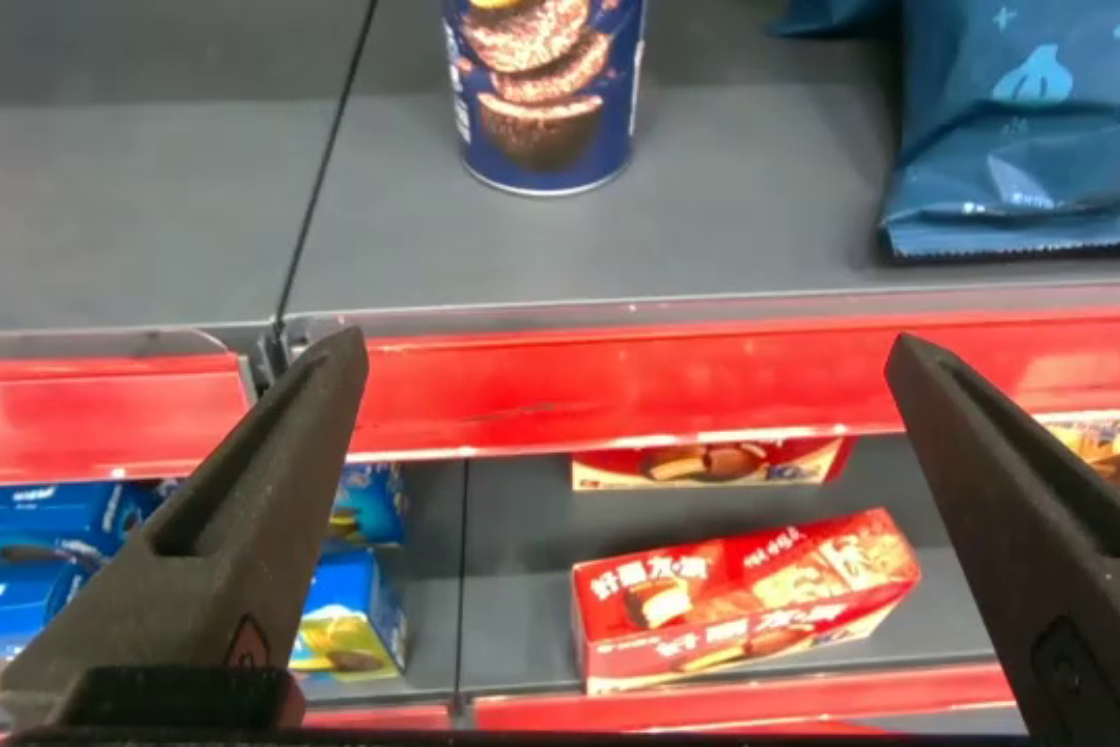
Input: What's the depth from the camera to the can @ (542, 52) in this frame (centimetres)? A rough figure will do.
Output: 20
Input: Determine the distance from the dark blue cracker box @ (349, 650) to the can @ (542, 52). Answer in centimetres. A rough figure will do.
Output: 40
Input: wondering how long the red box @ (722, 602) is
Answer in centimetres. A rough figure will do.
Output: 23
